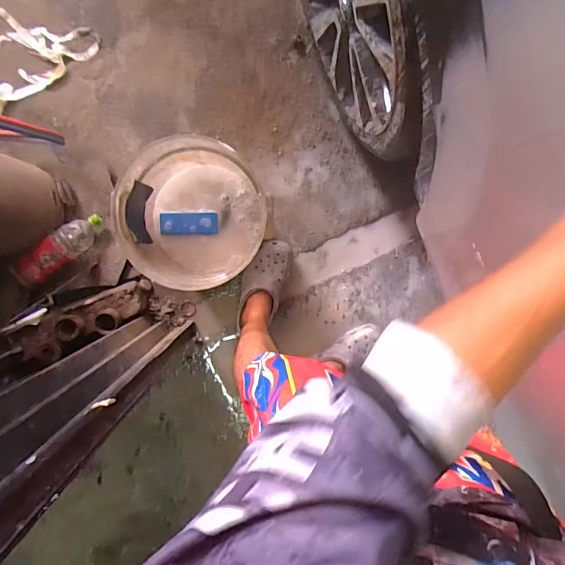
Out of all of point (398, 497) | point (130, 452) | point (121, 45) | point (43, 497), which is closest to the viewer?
point (398, 497)

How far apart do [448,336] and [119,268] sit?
108.0 cm

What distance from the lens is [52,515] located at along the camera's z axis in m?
1.231

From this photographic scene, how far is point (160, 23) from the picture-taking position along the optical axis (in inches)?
43.55

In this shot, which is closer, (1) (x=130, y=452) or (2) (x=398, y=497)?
(2) (x=398, y=497)

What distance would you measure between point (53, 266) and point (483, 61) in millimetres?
1083

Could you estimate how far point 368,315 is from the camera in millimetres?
1225

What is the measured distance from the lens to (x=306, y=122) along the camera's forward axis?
3.803ft

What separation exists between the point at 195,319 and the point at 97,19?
82.1 centimetres

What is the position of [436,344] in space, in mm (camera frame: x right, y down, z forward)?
(95, 38, 265)

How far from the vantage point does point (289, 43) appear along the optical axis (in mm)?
1117

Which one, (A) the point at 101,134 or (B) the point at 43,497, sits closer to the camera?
(B) the point at 43,497

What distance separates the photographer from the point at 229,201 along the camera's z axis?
1094 millimetres

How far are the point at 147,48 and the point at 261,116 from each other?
13.15 inches

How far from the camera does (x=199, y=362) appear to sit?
1226 millimetres

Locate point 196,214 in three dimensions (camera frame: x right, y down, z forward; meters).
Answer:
(-0.212, -0.168, 1.069)

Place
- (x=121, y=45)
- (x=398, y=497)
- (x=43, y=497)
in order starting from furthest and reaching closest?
(x=121, y=45), (x=43, y=497), (x=398, y=497)

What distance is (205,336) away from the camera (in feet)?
4.045

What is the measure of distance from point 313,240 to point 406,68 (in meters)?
0.583

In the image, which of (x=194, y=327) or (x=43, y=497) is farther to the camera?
(x=194, y=327)

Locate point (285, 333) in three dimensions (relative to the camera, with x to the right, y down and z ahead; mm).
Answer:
(7, 140, 1190)

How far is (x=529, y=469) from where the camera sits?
30.51 inches

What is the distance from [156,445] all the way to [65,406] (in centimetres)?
73.2
